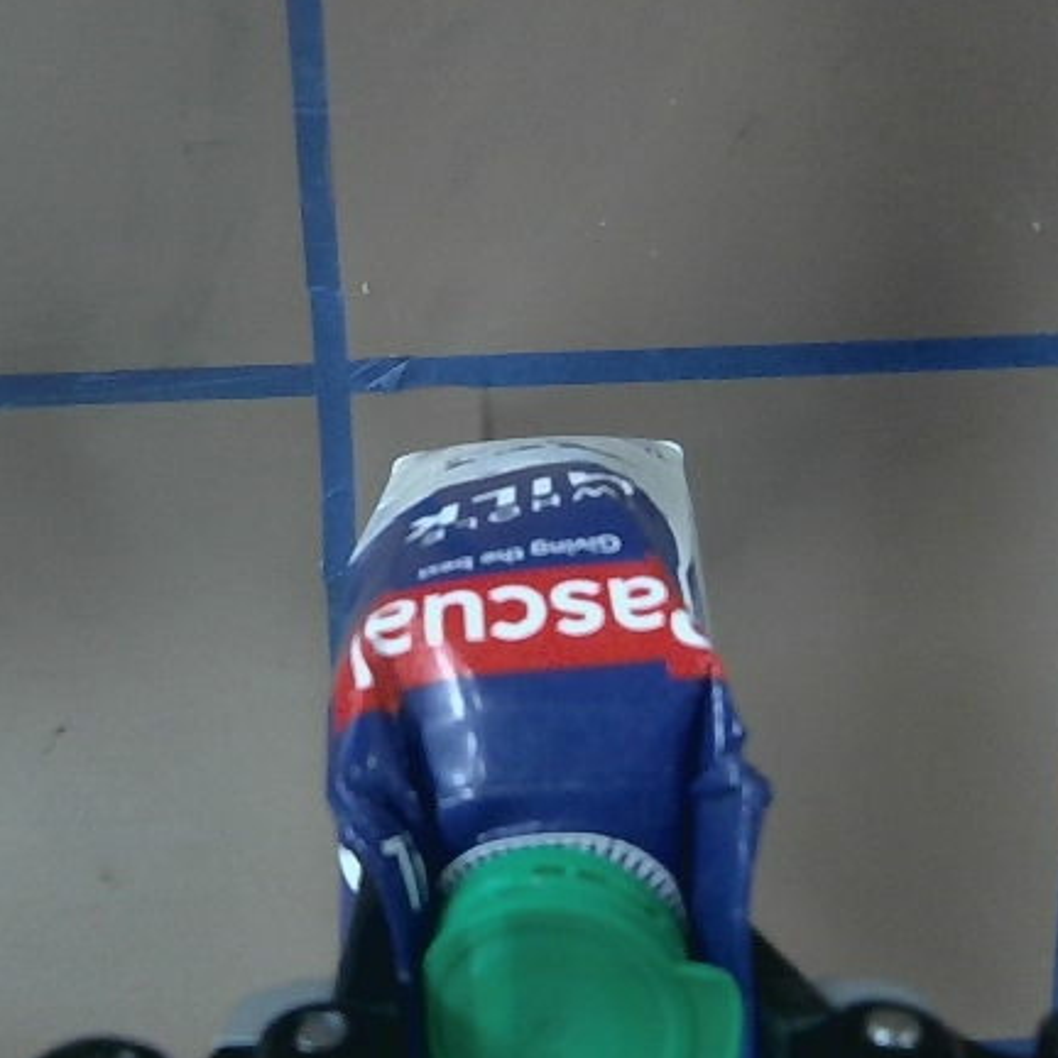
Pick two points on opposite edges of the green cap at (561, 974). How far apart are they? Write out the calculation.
Real span ≈ 3.3 cm
Endpoints: (424, 974), (726, 974)
Apparent span = 726 − 424 = 302 px
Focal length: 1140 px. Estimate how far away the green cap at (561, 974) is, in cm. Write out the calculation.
Depth = focal length × real span / apparent span = 1140 × 3.3 / 302 = 12.5 cm
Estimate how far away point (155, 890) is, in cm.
37.0
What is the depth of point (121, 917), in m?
0.37
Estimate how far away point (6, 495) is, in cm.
34.4
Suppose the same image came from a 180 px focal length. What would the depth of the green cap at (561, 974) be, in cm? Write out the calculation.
Depth = focal length × real span / apparent span = 180 × 3.3 / 302 = 2.0 cm
